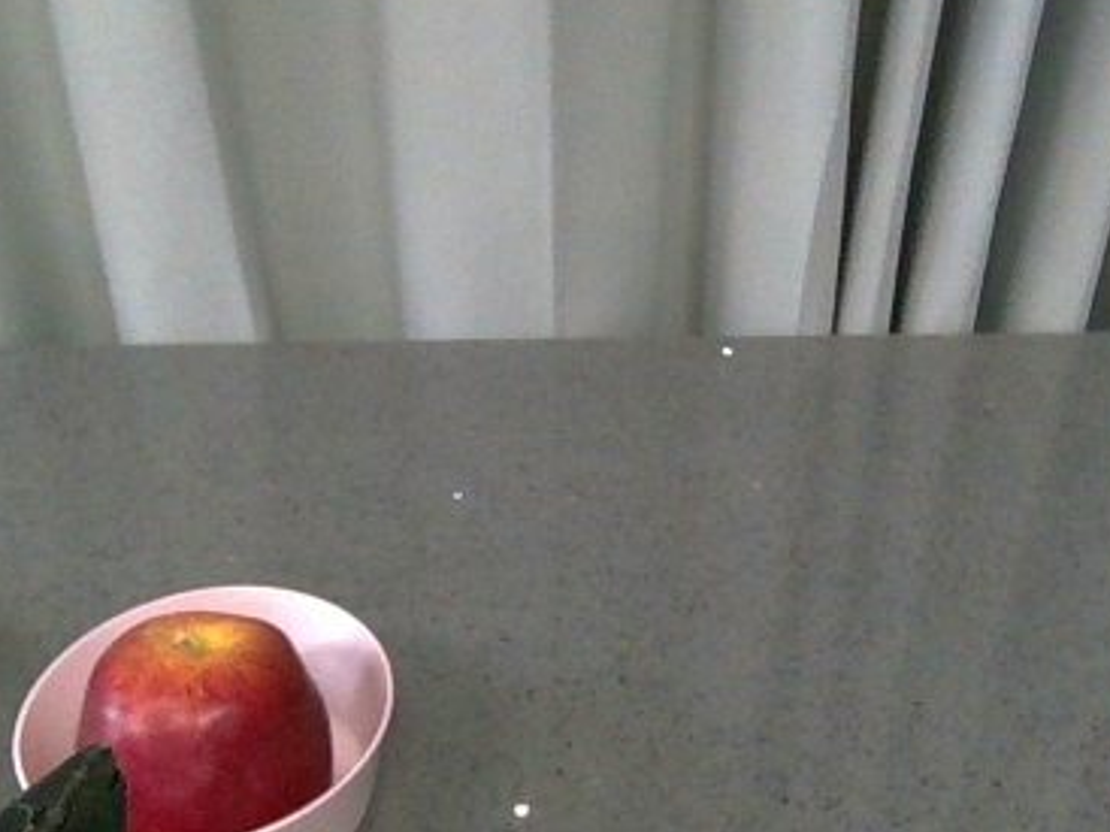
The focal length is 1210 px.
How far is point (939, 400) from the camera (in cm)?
67.1
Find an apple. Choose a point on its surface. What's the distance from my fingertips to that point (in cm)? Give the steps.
Where the fingertips would meet: pixel (618, 781), depth ≈ 10.0 cm
Apple: pixel (204, 700), depth ≈ 34.9 cm
Ahead = object depth - fingertip depth = 34.9 - 10.0 = 24.9 cm
Right of the fingertips ≈ -10.1 cm
Down from the fingertips ≈ 3.3 cm
Distance = √(ahead² + right² + down²) = √(24.9² + (-10.1)² + 3.3²) = 27.1 cm
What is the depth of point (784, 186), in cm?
67.0
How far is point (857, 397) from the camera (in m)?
0.676
